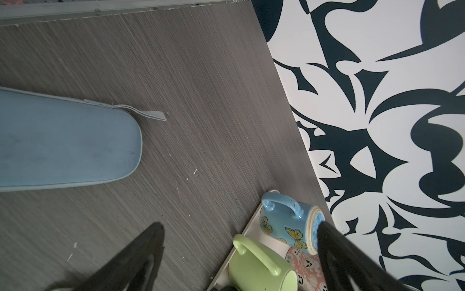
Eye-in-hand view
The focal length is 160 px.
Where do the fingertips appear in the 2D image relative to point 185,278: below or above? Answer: Above.
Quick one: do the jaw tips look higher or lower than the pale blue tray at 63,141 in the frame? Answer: Lower.
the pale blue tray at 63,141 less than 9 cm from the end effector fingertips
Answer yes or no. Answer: No.
